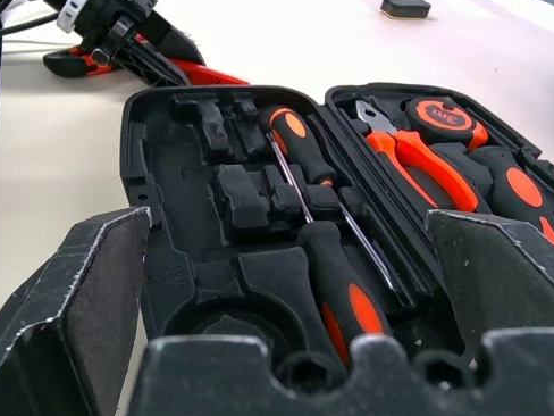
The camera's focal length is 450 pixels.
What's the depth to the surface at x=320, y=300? 21.1 cm.
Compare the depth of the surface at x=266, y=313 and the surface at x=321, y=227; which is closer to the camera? The surface at x=266, y=313.
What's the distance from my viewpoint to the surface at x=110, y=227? 7.6 cm.
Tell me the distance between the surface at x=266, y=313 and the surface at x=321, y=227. 5.9 cm.
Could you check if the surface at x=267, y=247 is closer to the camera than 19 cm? No.
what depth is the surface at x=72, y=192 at 26.4 cm.
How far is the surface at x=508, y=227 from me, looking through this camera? 7.5 cm.
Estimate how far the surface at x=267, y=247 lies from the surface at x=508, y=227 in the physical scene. 17.8 cm.
